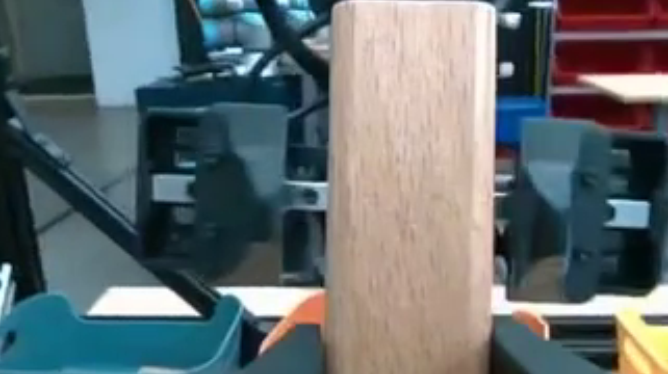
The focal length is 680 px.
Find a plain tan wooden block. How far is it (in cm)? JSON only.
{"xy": [415, 46], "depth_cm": 9.6}
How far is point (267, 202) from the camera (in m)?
0.209
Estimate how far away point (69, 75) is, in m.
5.011
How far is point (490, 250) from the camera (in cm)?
9.7
